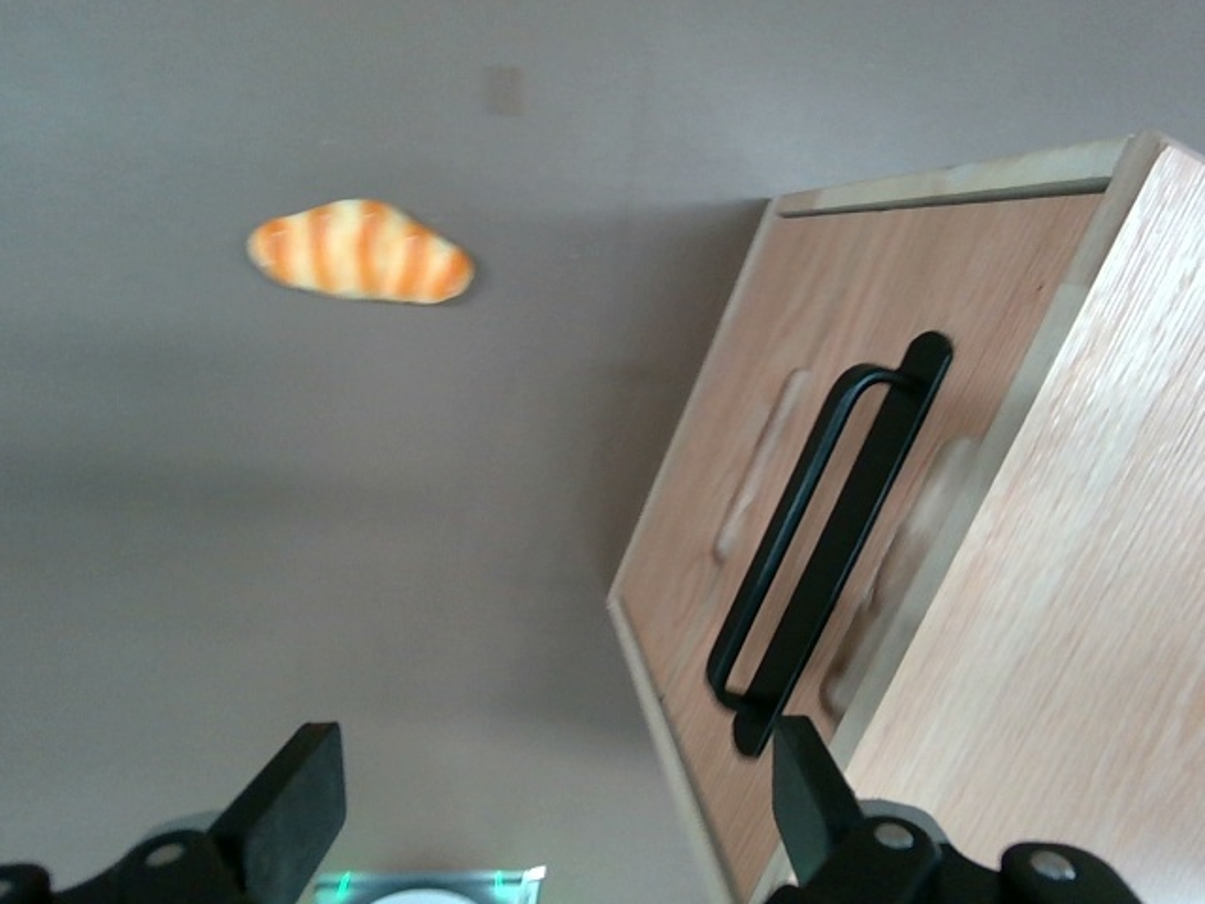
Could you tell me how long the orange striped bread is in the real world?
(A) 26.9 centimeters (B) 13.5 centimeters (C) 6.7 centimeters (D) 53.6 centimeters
B
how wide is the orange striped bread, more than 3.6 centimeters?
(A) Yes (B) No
A
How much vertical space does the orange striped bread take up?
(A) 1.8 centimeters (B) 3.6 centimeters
B
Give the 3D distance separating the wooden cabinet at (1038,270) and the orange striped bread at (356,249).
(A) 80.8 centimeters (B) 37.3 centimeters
B
